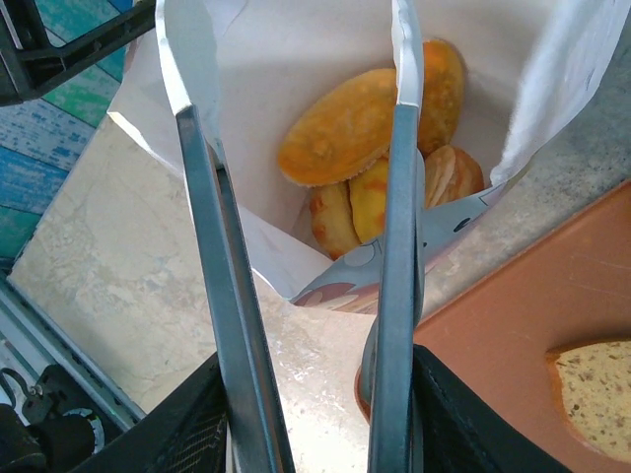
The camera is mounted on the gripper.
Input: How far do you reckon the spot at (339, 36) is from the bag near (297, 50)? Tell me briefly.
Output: It comes to 3.5 cm.
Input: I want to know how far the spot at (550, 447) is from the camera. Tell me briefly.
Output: Around 30.1 cm.
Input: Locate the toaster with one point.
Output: This photo doesn't show any toaster.
